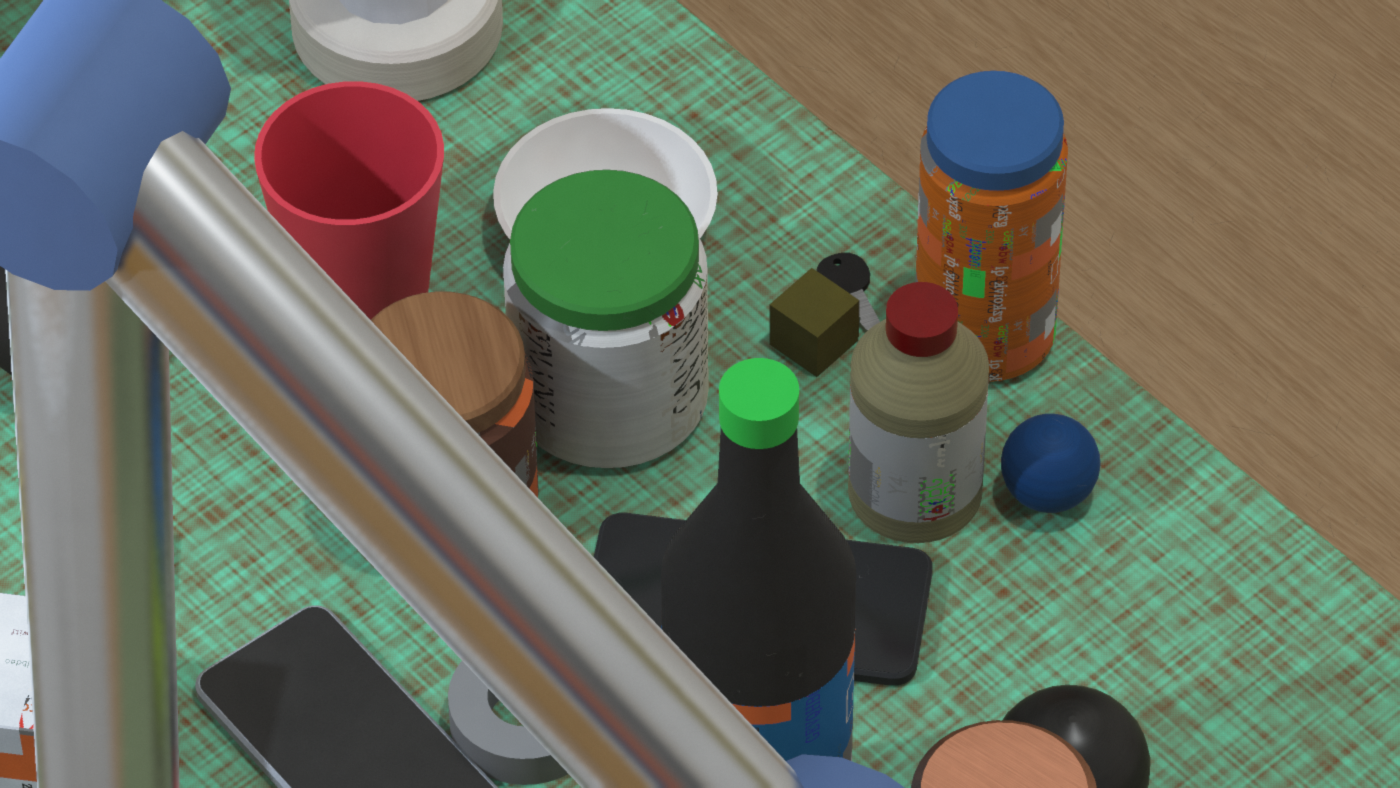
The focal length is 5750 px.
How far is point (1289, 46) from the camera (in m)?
3.823
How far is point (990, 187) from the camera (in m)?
2.425
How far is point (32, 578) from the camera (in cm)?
204.1
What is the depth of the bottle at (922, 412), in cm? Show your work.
Actual size ~ 5.7 cm
Opposite edges: (850, 409), (986, 415)
Size in the image = sqrt((986 - 850)**2 + (415 - 409)**2) = 136 px
Depth = focal length * actual size / size in the image = 5750 * 5.7 / 136 = 241.0 cm
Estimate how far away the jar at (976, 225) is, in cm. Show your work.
Actual size ~ 6.2 cm
Opposite edges: (918, 223), (1062, 229)
Size in the image = sqrt((1062 - 918)**2 + (229 - 223)**2) = 144 px
Depth = focal length * actual size / size in the image = 5750 * 6.2 / 144 = 247.6 cm
